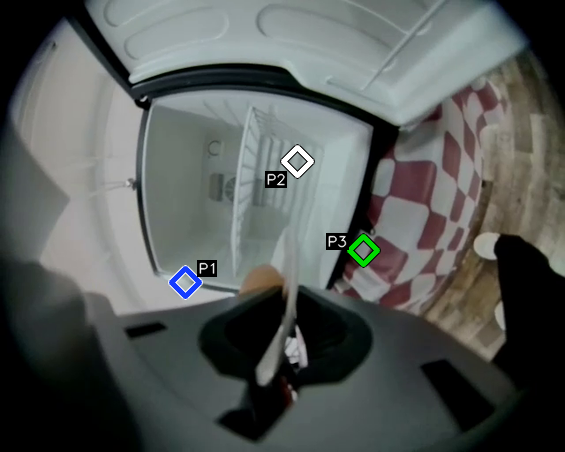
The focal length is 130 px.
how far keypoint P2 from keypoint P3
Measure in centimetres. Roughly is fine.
30 cm
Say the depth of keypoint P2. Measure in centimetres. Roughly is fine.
38 cm
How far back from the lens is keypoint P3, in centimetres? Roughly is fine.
25 cm
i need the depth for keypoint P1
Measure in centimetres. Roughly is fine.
25 cm
